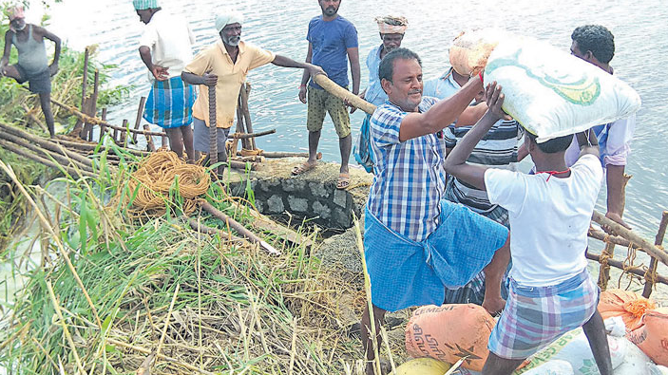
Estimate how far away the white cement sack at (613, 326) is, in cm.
271.5
